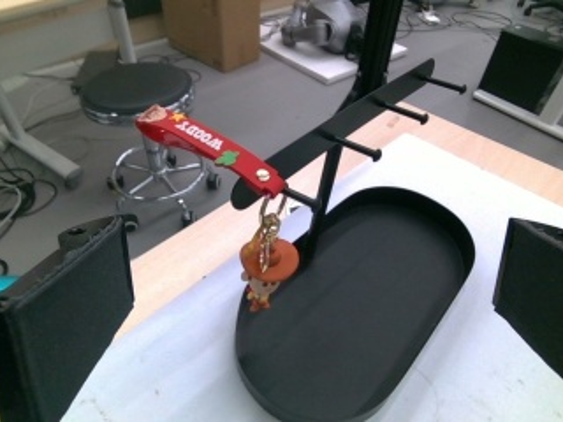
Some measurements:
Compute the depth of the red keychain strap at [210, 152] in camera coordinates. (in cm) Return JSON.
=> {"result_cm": 23.1}
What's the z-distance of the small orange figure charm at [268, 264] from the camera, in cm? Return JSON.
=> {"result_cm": 26.0}
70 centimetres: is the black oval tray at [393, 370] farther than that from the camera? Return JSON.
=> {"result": false}
